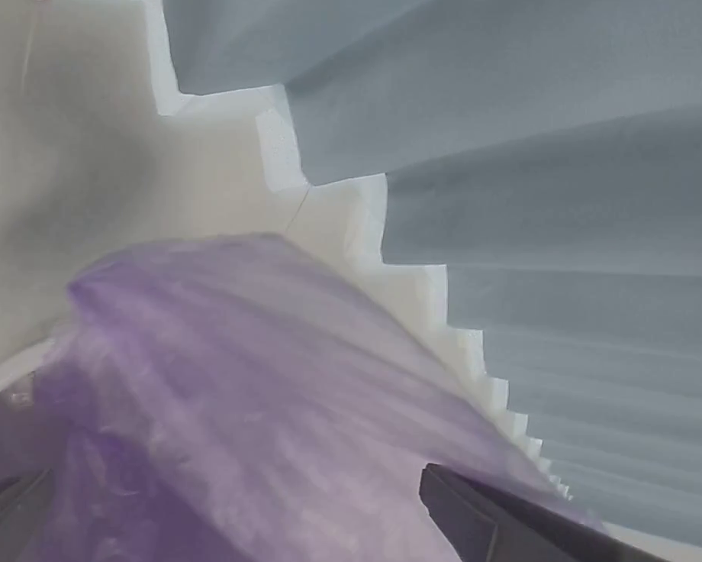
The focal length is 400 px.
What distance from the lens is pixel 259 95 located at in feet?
1.54

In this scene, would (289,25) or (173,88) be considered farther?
(173,88)

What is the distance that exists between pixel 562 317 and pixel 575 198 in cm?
22.6

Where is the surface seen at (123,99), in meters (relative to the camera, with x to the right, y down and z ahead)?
(-0.231, -0.198, 0.348)

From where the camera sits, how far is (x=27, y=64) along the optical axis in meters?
0.27

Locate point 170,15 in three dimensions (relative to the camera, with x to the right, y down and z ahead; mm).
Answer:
(-174, -287, 341)

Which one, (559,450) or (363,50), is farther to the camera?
(559,450)

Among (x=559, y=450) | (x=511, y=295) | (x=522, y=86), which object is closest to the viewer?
(x=522, y=86)

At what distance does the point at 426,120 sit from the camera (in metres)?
0.34

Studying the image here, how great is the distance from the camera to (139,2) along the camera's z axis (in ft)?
1.15

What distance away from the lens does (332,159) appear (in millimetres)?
439

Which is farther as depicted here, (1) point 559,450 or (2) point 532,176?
(1) point 559,450

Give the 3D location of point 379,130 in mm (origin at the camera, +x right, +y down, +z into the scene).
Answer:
(32, -145, 382)

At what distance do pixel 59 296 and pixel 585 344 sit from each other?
0.65m

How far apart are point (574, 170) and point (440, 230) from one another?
175 mm

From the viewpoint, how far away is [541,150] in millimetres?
402

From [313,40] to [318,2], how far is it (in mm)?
75

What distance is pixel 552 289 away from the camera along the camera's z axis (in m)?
0.56

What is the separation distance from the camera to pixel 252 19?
0.879 ft

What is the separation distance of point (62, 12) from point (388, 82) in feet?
1.15

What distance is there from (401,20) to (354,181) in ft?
0.93

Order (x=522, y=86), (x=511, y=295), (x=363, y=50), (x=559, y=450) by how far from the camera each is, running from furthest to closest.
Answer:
(x=559, y=450)
(x=511, y=295)
(x=363, y=50)
(x=522, y=86)

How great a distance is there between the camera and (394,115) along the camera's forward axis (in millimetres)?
363
